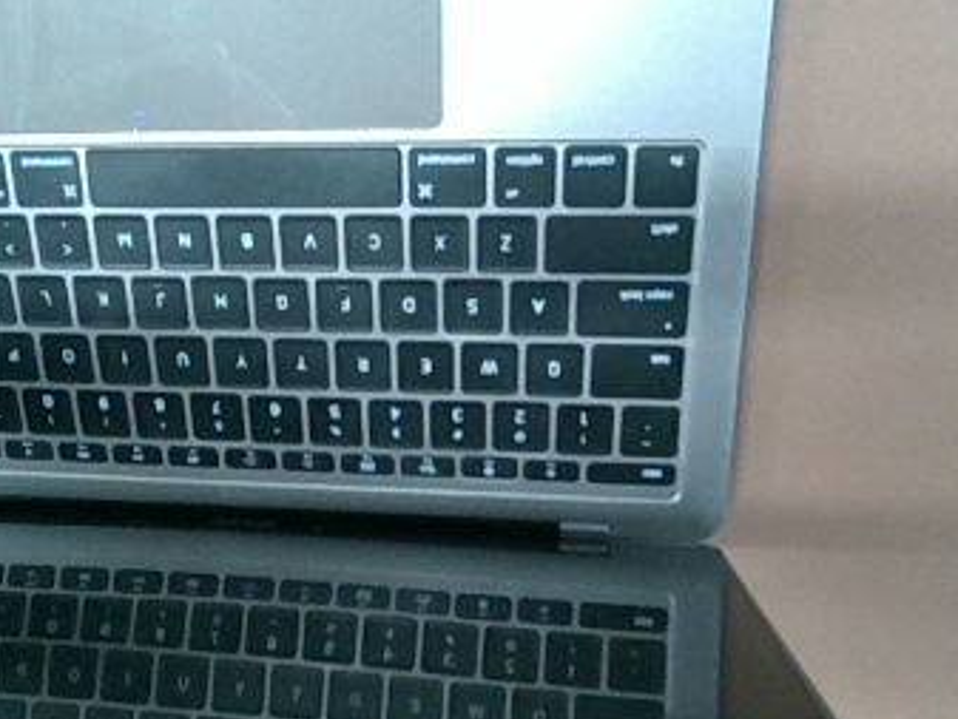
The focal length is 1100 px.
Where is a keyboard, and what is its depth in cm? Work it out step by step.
Pixel: (424, 316)
Opposite edges: (241, 149), (241, 473)
Size in the image = 473 - 149 = 324 px
Real size ≈ 10.0 cm
Distance from the camera = focal length * real size / size in the image = 1100 * 10.0 / 324 = 34.0 cm
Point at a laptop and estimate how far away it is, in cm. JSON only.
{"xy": [254, 154], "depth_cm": 31.0}
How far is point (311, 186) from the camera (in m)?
0.31
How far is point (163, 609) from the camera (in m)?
0.24
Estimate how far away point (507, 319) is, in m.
0.32
